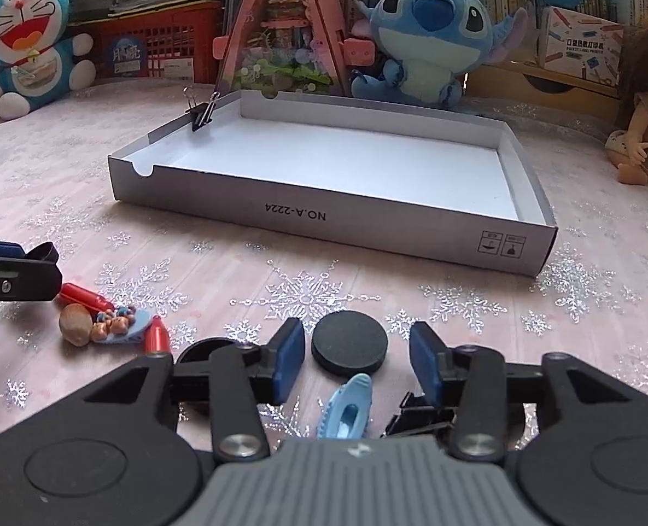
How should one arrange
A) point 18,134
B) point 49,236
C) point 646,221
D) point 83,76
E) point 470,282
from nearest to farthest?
point 470,282
point 49,236
point 646,221
point 18,134
point 83,76

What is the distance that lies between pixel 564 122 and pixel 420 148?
0.260 m

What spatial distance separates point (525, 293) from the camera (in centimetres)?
21.2

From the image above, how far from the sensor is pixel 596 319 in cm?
19.3

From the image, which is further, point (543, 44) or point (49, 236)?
point (543, 44)

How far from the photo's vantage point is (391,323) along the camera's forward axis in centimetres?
19.5

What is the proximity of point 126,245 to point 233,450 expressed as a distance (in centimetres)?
21.2

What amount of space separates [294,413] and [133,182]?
20.0 cm

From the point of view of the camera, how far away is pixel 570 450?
1.97 inches

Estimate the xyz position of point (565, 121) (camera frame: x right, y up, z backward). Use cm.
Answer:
(32.9, 19.0, -46.3)

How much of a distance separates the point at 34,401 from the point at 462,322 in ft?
0.684

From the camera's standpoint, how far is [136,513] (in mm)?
43

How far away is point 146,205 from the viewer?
27.2 cm

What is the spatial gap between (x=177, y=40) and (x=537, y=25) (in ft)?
1.860

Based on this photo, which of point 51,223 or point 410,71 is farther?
point 410,71

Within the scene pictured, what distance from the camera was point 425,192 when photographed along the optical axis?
0.303m

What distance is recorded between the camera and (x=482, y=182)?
326 mm

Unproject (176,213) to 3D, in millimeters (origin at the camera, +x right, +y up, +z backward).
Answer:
(-102, 33, -268)

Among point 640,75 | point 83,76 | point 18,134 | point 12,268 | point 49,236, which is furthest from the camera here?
point 83,76

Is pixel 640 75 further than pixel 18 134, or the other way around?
pixel 18 134

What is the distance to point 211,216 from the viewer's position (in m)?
0.260

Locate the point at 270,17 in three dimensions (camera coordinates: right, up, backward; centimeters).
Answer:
(-7.4, 31.0, -45.1)

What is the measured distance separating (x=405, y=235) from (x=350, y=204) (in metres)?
0.036
